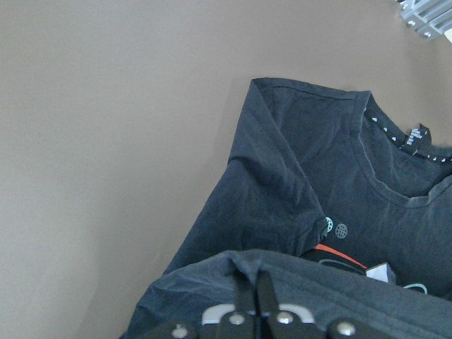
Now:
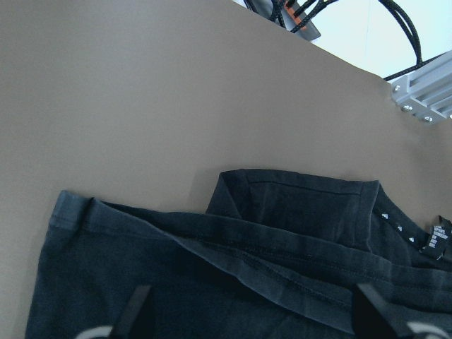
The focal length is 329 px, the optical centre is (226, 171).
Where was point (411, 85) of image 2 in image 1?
[415, 3]
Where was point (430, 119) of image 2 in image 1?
[429, 35]
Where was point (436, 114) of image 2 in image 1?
[434, 30]
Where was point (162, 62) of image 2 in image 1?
out of view
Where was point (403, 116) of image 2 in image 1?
[407, 31]
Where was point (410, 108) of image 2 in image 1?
[413, 24]
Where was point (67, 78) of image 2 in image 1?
out of view
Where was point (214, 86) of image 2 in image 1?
out of view
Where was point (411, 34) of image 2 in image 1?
out of view
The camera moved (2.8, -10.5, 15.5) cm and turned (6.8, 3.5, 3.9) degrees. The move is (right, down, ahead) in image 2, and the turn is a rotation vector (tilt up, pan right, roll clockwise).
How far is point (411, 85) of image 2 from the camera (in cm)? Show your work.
Match in image 1: (415, 3)
Lens distortion: small
Corrected for the turn = (415, 3) rotated by (-6.8, -3.5, -3.9) degrees = (371, 43)
Disparity in y = 43 − 85 = -42 px
Pixels from centre = 43 − 171 = -128 px
Depth = (focal length × move down − pixels from centre × move ahead) ÷ disparity = (329 × (-10.5) − (-128) × 15.5) ÷ (-42) = (-3454.5 − (-1984)) ÷ (-42) = -1470.5 ÷ (-42) = 35.0 cm
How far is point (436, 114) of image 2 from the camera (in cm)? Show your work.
Match in image 1: (434, 30)
Lens distortion: small
Corrected for the turn = (434, 30) rotated by (-6.8, -3.5, -3.9) degrees = (391, 66)
Disparity in y = 66 − 114 = -48 px
Pixels from centre = 66 − 171 = -105 px
Depth = (focal length × move down − pixels from centre × move ahead) ÷ disparity = (329 × (-10.5) − (-105) × 15.5) ÷ (-48) = (-3454.5 − (-1627.5)) ÷ (-48) = -1827 ÷ (-48) = 38.1 cm
